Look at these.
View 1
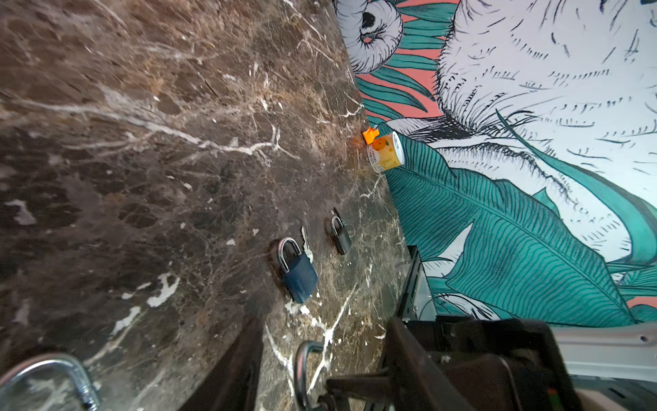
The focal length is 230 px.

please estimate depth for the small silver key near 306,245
27.8cm.
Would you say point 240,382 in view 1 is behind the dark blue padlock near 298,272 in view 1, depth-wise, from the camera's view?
No.
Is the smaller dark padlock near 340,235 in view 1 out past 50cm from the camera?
No.
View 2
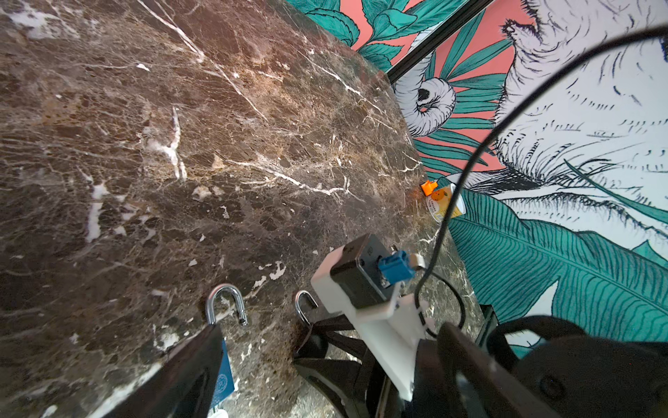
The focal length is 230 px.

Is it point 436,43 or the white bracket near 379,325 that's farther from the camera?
Point 436,43.
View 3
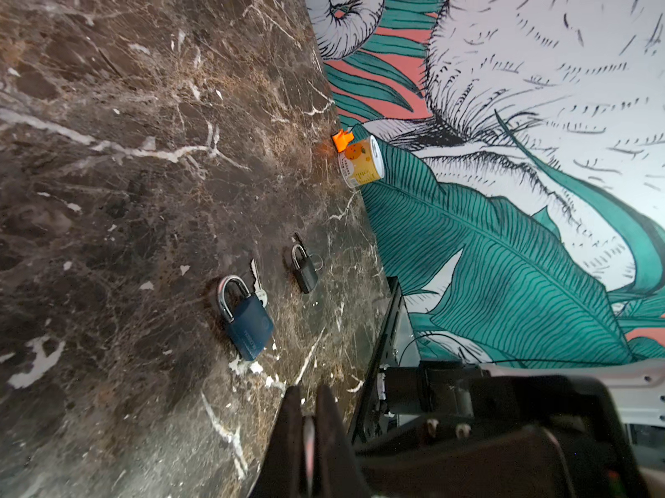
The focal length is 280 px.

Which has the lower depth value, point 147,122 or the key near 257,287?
Point 147,122.
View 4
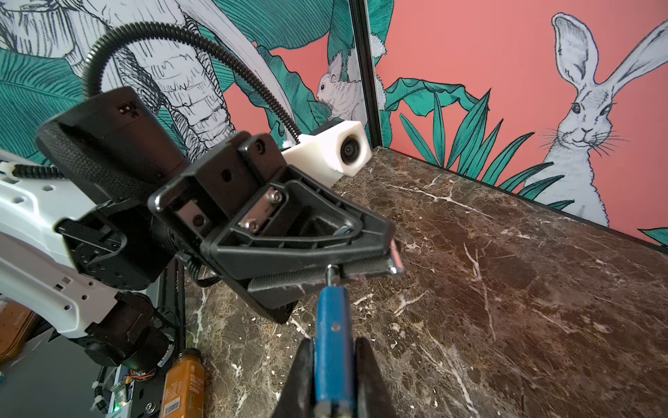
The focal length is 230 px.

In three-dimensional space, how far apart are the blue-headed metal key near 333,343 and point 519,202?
56.8cm.
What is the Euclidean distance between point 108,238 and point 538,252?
57.0cm.
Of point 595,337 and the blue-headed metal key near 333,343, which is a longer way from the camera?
Point 595,337.
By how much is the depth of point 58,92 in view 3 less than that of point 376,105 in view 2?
45.1cm.
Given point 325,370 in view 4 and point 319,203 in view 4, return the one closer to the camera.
Point 325,370 in view 4.
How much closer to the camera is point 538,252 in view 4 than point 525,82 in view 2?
18.7cm.
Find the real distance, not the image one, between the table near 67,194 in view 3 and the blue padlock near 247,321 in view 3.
13.3cm.
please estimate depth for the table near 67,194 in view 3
13.1cm.
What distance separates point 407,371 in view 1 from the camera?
7.3cm.
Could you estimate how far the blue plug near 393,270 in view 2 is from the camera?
13.3cm.
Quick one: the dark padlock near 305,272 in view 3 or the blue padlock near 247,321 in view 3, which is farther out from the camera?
The dark padlock.
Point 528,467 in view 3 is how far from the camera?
9.1cm.
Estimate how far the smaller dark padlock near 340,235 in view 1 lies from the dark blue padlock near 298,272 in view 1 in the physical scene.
10.9cm.
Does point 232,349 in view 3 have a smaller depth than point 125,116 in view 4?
No.
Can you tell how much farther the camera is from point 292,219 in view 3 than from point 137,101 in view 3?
15.2cm.
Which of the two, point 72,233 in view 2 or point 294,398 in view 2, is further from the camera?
Point 294,398 in view 2.
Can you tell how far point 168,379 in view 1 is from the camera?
14.1cm.
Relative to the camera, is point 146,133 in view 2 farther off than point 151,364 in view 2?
Yes.
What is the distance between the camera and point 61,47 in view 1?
13.5cm.
